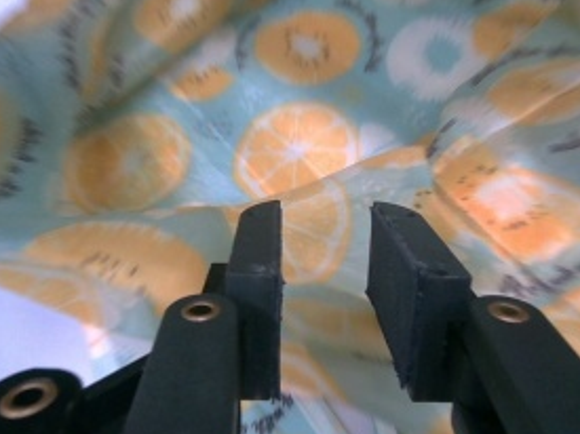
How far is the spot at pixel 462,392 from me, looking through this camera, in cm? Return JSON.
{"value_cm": 7.0}

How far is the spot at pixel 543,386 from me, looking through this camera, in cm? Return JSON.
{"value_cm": 5.3}

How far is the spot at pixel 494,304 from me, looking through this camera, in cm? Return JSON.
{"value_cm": 7.0}

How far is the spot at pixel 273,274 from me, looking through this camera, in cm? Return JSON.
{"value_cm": 7.4}

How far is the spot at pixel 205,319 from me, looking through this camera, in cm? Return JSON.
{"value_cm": 6.6}

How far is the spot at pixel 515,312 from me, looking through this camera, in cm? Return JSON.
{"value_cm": 6.8}

